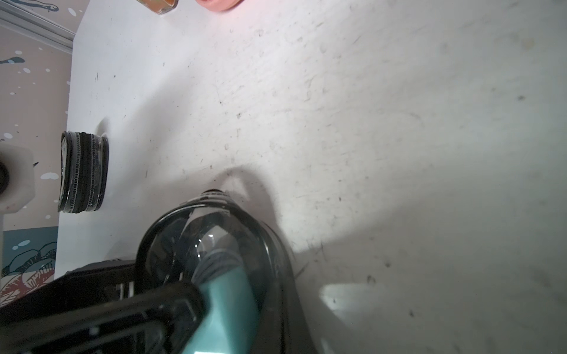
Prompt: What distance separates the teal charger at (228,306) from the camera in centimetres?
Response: 8.2

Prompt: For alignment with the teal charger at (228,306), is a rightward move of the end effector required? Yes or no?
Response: No

